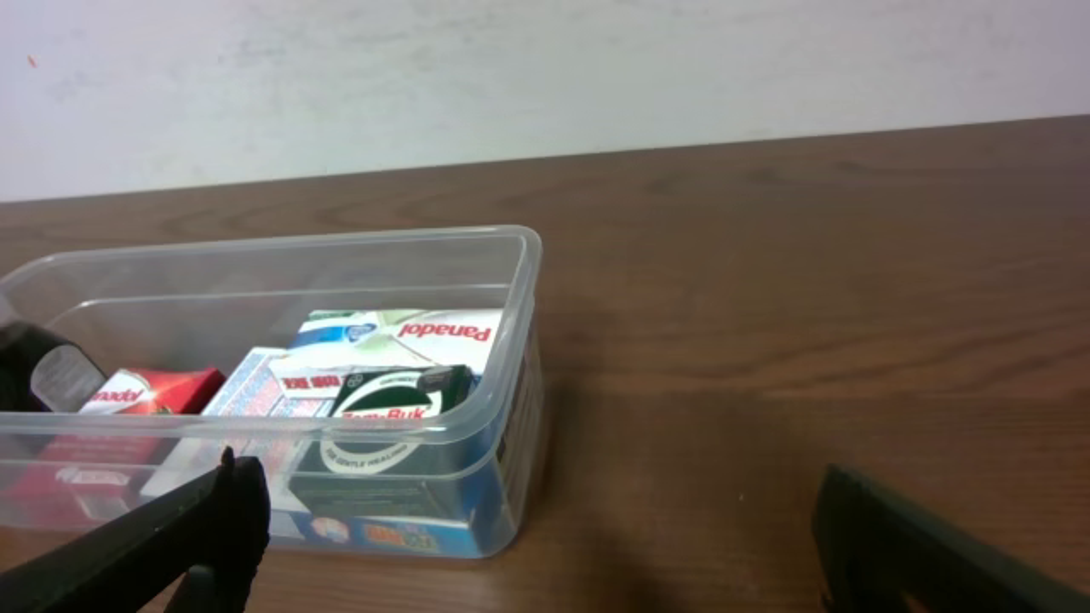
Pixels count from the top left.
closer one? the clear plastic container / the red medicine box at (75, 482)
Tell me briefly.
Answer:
That would be the red medicine box.
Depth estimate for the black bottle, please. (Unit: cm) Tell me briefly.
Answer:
I'd estimate 29.8 cm.
